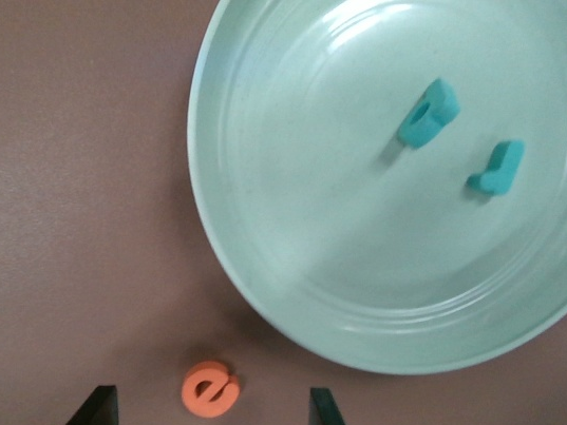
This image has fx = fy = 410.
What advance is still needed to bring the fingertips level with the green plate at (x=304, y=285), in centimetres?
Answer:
2.7 cm.
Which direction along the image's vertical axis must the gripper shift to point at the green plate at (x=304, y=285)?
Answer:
Up.
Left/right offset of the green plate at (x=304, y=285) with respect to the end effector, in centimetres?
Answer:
Right by 3.9 cm.
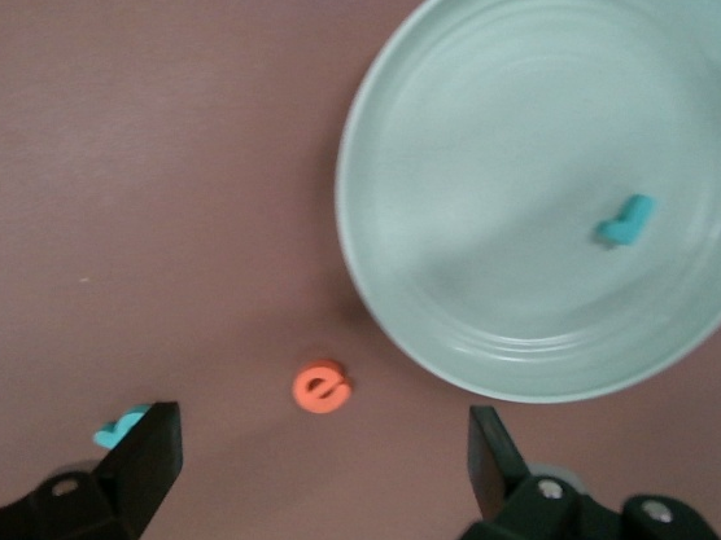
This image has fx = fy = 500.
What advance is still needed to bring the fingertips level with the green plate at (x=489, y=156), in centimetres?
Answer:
7.5 cm.
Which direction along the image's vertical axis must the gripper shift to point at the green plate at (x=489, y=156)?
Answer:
Up.
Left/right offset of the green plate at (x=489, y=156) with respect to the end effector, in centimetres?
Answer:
Right by 7.0 cm.
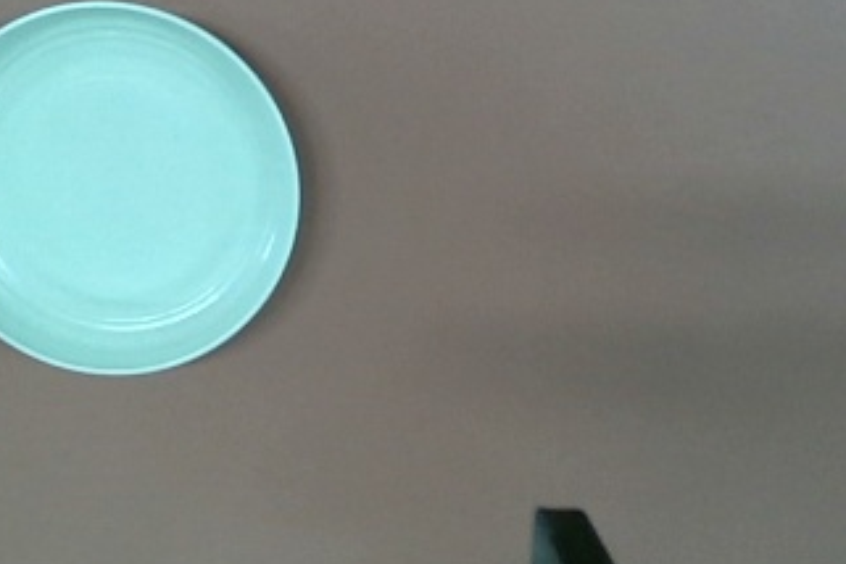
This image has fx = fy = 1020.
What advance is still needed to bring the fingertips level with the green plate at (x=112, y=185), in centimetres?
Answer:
38.4 cm.
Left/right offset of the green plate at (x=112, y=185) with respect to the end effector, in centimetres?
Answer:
Left by 9.1 cm.
